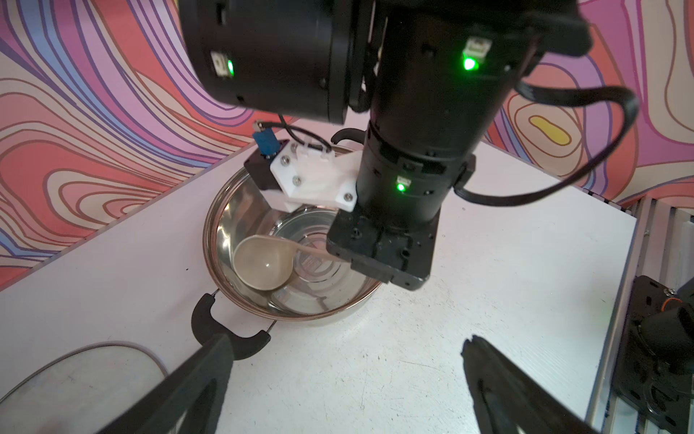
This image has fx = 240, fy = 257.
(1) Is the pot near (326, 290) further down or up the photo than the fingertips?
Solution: up
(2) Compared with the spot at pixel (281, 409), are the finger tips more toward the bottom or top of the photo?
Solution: top
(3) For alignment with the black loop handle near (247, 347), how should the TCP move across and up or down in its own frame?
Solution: left 3.8 inches, down 4.8 inches
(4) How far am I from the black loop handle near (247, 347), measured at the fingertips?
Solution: 7.1 inches
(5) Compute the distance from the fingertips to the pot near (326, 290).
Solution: 11.6 inches
